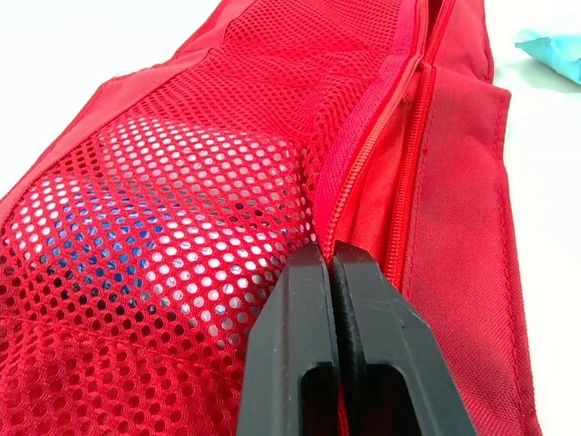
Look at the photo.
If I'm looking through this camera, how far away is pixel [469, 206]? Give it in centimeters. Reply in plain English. From the viewpoint of this photo, pixel [469, 206] is 12.0 cm away.
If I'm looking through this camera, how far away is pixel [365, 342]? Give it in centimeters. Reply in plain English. From the viewpoint of this photo, pixel [365, 342] is 5.9 cm away.
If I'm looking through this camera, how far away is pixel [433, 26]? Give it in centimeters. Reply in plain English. From the viewpoint of this photo, pixel [433, 26] is 16.9 cm away.
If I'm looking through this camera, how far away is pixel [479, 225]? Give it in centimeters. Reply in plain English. From the viewpoint of this photo, pixel [479, 225] is 11.6 cm away.
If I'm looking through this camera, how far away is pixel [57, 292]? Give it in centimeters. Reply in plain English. From the viewpoint of this photo, pixel [57, 292] is 9.1 cm away.
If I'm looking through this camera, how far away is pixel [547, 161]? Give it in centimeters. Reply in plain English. From the viewpoint of this photo, pixel [547, 161] is 14.2 cm away.
